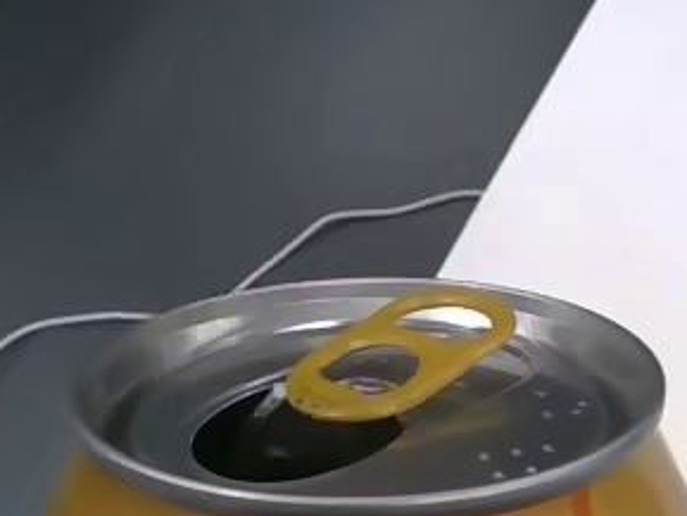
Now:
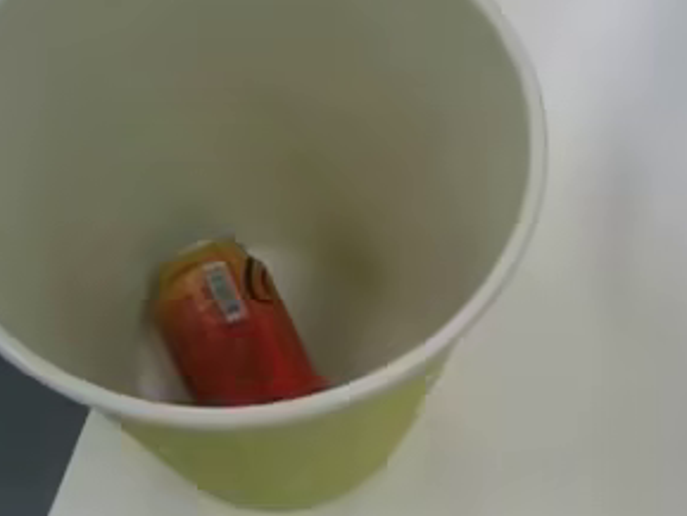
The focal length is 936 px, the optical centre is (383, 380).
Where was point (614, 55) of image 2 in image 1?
out of view
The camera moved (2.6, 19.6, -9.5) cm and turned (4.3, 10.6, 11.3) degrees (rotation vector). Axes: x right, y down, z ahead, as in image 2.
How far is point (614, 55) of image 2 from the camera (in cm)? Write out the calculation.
In image 1: out of view, so can't triangulate
Estimated depth ≈ 62.8 cm
